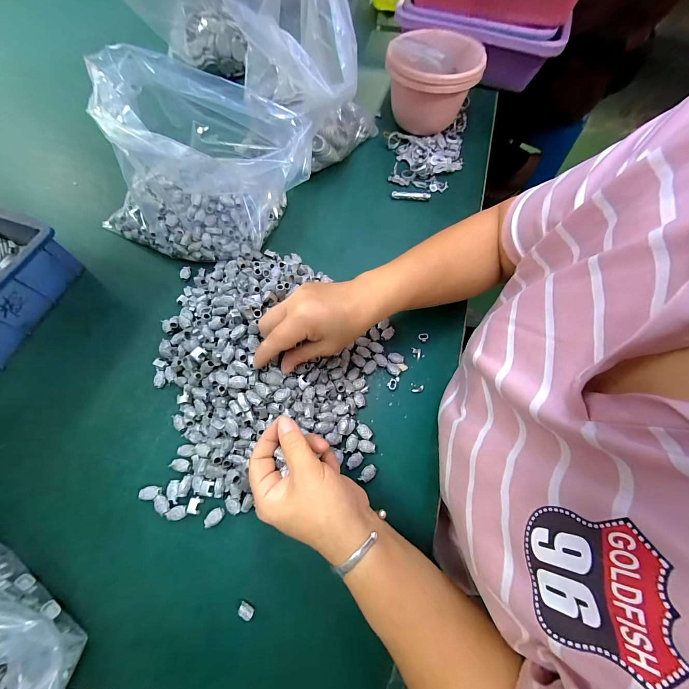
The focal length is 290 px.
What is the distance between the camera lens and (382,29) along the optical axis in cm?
65.3

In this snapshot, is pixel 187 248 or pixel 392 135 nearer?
pixel 187 248

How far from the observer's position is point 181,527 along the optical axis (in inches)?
11.64

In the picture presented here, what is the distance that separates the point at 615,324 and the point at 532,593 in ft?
0.522

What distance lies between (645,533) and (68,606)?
0.440m

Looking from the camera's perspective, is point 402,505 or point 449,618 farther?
point 402,505

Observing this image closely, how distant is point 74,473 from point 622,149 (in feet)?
1.864

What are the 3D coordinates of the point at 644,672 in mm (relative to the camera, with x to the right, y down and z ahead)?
(114, 124, 112)

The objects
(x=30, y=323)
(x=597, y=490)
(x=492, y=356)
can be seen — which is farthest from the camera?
(x=30, y=323)

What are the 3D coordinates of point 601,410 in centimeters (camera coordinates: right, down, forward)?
(14.4, 3.7, 16.5)

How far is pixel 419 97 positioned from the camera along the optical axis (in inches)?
17.82

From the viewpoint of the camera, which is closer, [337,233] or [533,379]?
[533,379]

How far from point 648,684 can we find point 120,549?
38.7 centimetres

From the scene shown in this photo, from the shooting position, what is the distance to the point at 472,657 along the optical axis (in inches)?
7.60

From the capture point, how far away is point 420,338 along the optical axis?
377 mm

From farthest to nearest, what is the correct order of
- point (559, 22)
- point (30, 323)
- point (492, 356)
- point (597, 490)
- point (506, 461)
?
point (559, 22)
point (30, 323)
point (492, 356)
point (506, 461)
point (597, 490)

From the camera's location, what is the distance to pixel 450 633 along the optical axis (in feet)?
0.663

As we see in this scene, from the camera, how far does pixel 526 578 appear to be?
0.161 m

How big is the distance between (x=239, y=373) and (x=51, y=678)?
237 mm

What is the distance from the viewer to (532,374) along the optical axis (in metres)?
0.216

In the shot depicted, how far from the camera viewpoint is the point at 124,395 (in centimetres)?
35.4

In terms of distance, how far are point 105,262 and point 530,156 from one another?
128.8 centimetres

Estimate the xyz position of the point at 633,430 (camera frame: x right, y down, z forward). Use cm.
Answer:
(14.2, 4.2, 14.5)
